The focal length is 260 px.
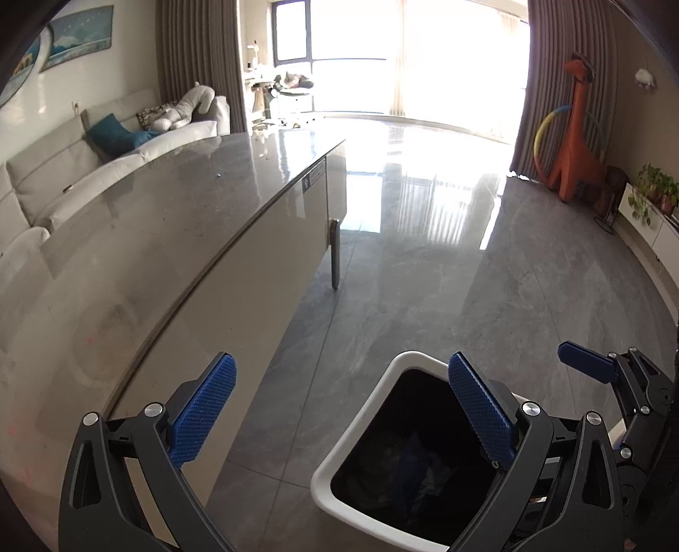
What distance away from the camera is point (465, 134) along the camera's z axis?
114.99 inches

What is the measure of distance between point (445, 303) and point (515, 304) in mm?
250

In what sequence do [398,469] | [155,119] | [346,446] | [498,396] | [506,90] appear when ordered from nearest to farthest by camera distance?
[498,396] → [346,446] → [398,469] → [155,119] → [506,90]

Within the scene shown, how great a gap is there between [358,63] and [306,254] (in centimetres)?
374.1

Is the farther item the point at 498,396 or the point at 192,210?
the point at 192,210

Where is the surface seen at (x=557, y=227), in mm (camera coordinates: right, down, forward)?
(1238, -323, 1081)

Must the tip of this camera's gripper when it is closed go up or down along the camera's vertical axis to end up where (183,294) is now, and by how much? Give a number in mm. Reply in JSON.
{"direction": "up", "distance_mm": 26}

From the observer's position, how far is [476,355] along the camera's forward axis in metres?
0.580

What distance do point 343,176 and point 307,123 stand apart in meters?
2.881

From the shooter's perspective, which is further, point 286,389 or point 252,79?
point 252,79

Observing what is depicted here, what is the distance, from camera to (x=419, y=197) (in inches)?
49.29

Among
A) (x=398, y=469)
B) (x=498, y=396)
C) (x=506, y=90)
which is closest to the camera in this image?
(x=498, y=396)

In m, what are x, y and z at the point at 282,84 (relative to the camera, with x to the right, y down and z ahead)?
(-0.738, -2.539, 2.545)

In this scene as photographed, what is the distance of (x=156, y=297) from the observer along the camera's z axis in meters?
0.187

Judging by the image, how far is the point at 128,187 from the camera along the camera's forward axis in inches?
17.72

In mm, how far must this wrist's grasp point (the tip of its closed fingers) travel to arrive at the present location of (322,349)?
505

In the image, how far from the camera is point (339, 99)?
3.129 meters

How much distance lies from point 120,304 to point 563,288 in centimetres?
118.9

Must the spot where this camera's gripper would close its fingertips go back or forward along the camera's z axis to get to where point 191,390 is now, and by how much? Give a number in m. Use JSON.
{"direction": "back", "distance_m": 0.056}

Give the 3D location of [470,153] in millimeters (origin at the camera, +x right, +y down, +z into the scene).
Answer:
(1258, -1259, 2074)

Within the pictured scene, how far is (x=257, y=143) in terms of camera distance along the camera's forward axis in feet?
1.862

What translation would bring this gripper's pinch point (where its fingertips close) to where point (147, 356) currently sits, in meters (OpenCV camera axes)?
(-0.152, 0.022, 0.027)

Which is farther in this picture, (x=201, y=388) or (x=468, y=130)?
(x=468, y=130)

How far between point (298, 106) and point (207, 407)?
389.6 centimetres

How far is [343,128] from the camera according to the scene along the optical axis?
2.664 meters

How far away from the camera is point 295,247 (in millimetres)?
429

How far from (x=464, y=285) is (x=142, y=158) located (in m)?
1.720
